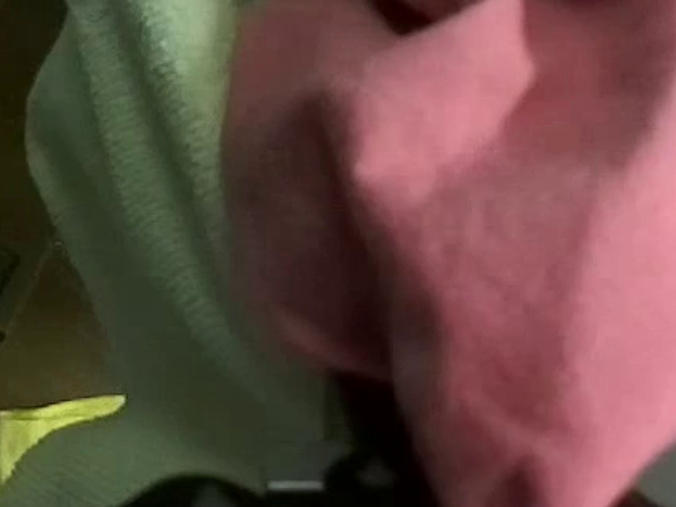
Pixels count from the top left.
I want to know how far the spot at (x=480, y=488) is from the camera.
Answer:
0.126 meters
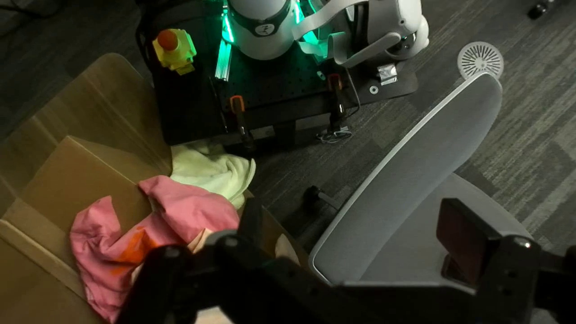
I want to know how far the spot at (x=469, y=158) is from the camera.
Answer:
1.588 meters
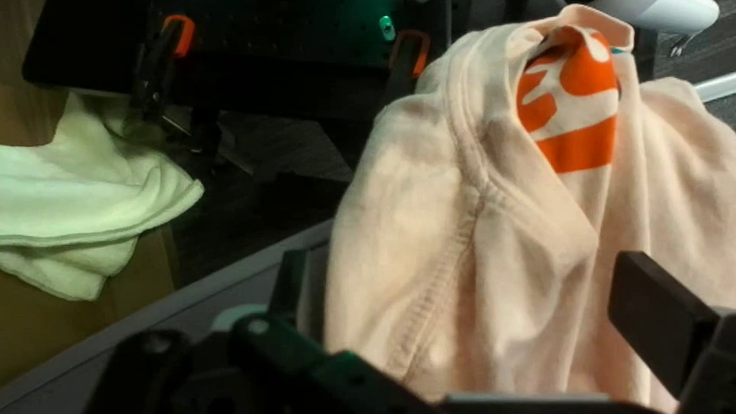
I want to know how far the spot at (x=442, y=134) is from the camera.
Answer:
0.182 meters
